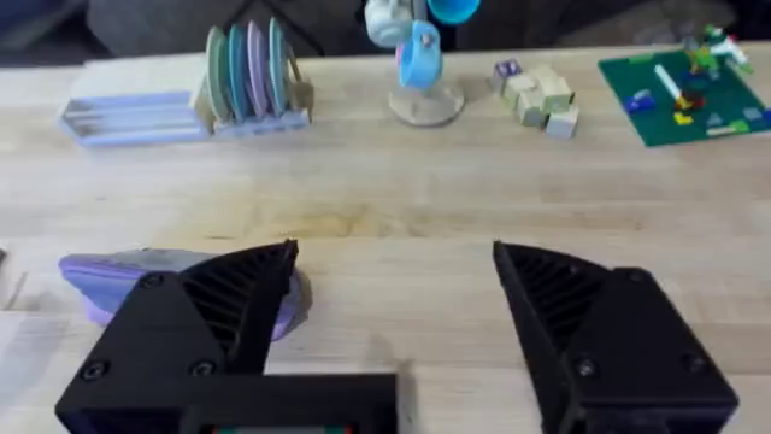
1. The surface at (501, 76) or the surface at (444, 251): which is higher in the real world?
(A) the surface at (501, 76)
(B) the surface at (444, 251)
(A) the surface at (501, 76)
